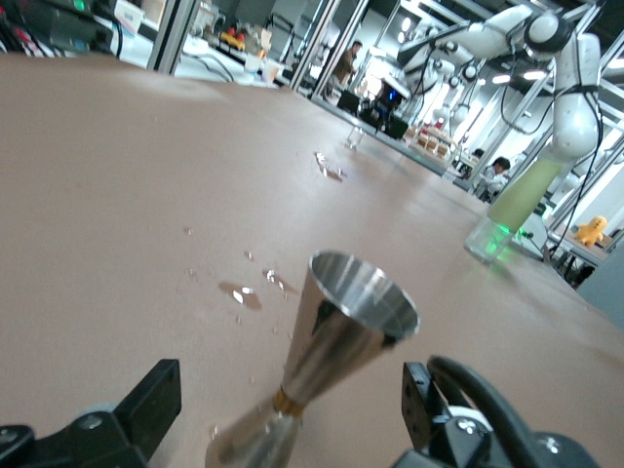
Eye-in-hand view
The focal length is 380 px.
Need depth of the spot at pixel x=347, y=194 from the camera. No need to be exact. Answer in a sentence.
Its depth is about 72cm.
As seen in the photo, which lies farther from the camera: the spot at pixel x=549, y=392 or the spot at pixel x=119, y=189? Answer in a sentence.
The spot at pixel x=549, y=392 is the more distant one.
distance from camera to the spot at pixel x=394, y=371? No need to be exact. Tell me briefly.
Maybe 32cm.
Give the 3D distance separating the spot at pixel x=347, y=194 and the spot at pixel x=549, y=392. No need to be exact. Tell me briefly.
Roughly 44cm in a straight line.
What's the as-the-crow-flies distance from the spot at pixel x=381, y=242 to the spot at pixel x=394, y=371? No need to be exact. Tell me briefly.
roughly 29cm
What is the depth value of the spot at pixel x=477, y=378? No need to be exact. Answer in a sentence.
Its depth is about 11cm.
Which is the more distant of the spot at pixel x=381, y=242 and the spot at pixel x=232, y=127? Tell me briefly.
Looks like the spot at pixel x=232, y=127.
